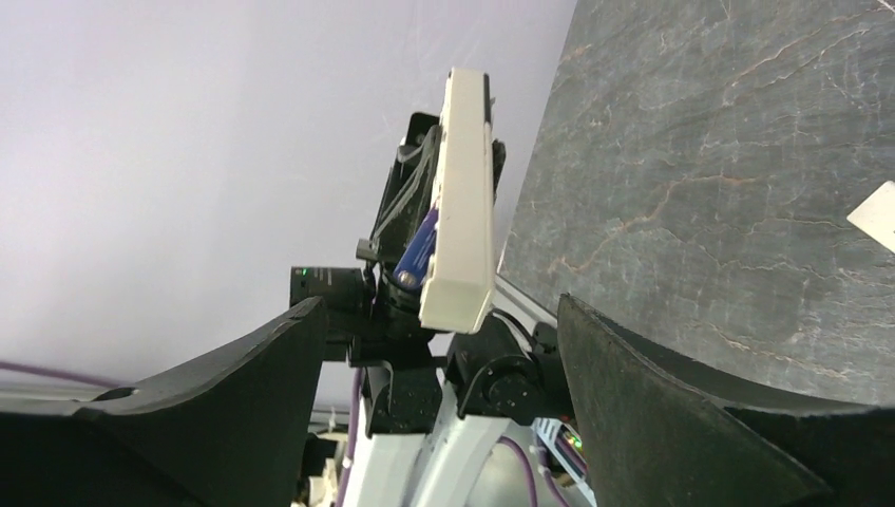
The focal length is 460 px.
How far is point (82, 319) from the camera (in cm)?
59.6
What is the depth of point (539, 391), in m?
0.398
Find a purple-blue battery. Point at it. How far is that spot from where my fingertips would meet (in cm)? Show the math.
Where the fingertips would meet: pixel (440, 307), depth: about 14.9 cm
Purple-blue battery: pixel (412, 268), depth: about 16.3 cm
Ahead = object depth - fingertip depth = 16.3 - 14.9 = 1.4 cm
Right of the fingertips: about -1.0 cm
Down from the fingertips: about -1.2 cm
Distance = sqrt(ahead^2 + right^2 + down^2) = sqrt(1.4^2 + (-1.0)^2 + (-1.2)^2) = 2.1 cm
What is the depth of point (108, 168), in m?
0.558
